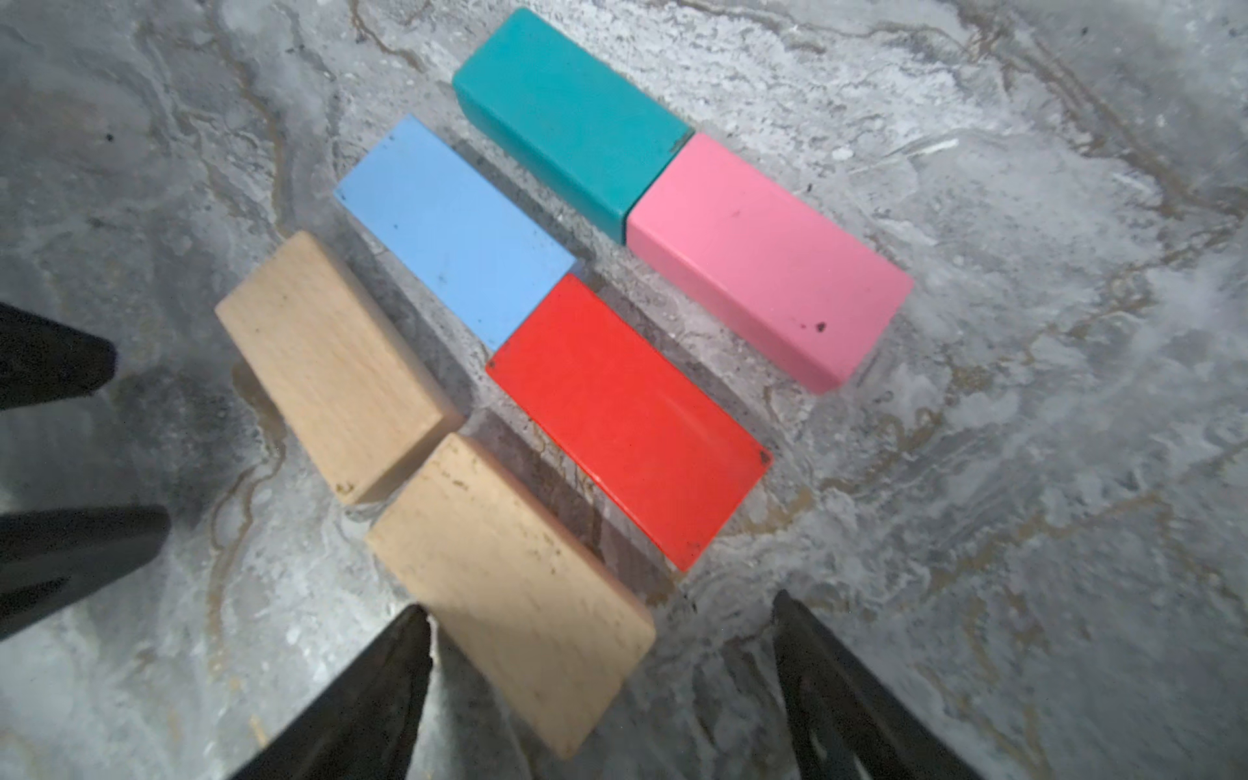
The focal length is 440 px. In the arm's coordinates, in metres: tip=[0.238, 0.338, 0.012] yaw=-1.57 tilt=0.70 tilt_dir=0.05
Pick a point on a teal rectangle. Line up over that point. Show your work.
Teal rectangle: pixel (582, 128)
Going straight down, the gripper lands at: (607, 630)
Offset right in the image ≈ -0.006 m
Offset up in the image ≈ 0.109 m
Image right, in the arm's axes = (cos(yaw), sin(yaw)) = (cos(-1.57), sin(-1.57)) = (0.001, -1.000)
Image up, in the arm's axes = (-sin(yaw), cos(yaw)) = (1.000, 0.001)
Move = offset right × image right + offset up × image up = -0.006 × (0.001, -1.000) + 0.109 × (1.000, 0.001) = (0.109, 0.006) m
Target = tip + move = (0.238, 0.338) + (0.109, 0.006) = (0.347, 0.344) m
Distance to move = √(0.109² + 0.006²) = 0.109 m
Lined up before the move (within 0.02 m)? 0.109 ≥ 0.02, so no
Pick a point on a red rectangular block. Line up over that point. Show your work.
Red rectangular block: pixel (669, 456)
Going straight down, the gripper lands at: (607, 630)
Offset right in the image ≈ 0.013 m
Offset up in the image ≈ 0.034 m
Image right, in the arm's axes = (cos(yaw), sin(yaw)) = (cos(-1.57), sin(-1.57)) = (0.001, -1.000)
Image up, in the arm's axes = (-sin(yaw), cos(yaw)) = (1.000, 0.001)
Move = offset right × image right + offset up × image up = 0.013 × (0.001, -1.000) + 0.034 × (1.000, 0.001) = (0.034, -0.013) m
Target = tip + move = (0.238, 0.338) + (0.034, -0.013) = (0.272, 0.325) m
Distance to move = √(0.034² + (-0.013)²) = 0.036 m
Lined up before the move (within 0.02 m)? 0.036 ≥ 0.02, so no
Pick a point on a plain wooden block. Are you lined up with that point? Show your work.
Plain wooden block: pixel (366, 407)
Going straight down, the gripper lands at: (607, 630)
Offset right in the image ≈ -0.054 m
Offset up in the image ≈ 0.044 m
Image right, in the arm's axes = (cos(yaw), sin(yaw)) = (cos(-1.57), sin(-1.57)) = (0.001, -1.000)
Image up, in the arm's axes = (-sin(yaw), cos(yaw)) = (1.000, 0.001)
Move = offset right × image right + offset up × image up = -0.054 × (0.001, -1.000) + 0.044 × (1.000, 0.001) = (0.044, 0.054) m
Target = tip + move = (0.238, 0.338) + (0.044, 0.054) = (0.282, 0.392) m
Distance to move = √(0.044² + 0.054²) = 0.070 m
Lined up (within 0.02 m)? 0.070 ≥ 0.02, so no
